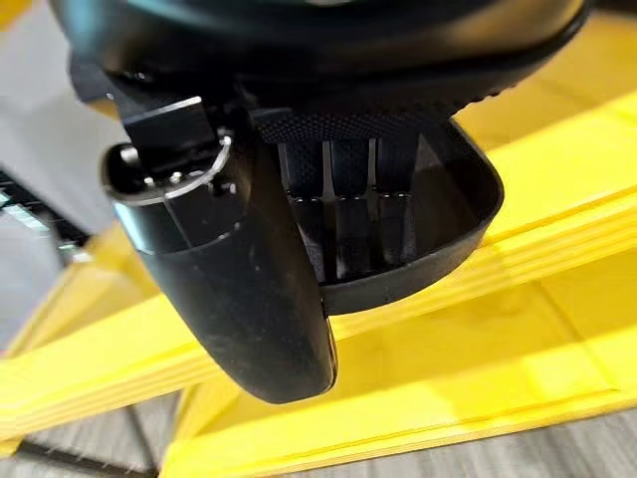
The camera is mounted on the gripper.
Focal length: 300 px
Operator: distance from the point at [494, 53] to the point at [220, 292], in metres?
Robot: 0.069
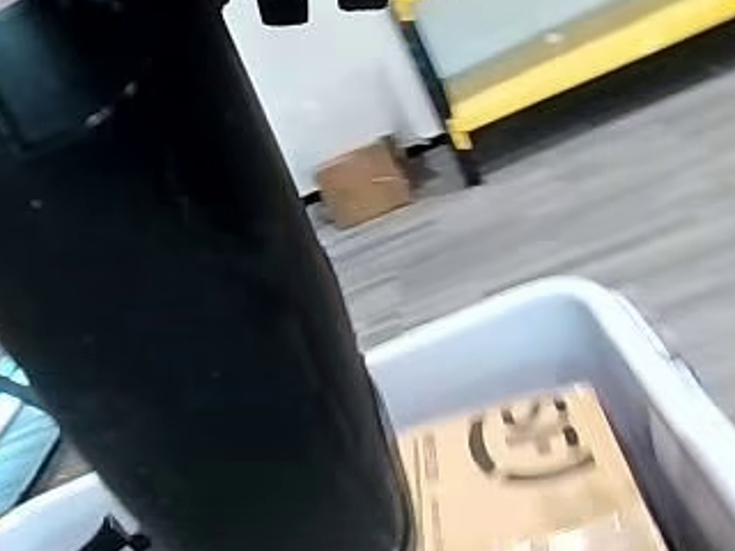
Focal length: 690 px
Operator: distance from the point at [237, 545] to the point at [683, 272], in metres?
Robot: 1.315
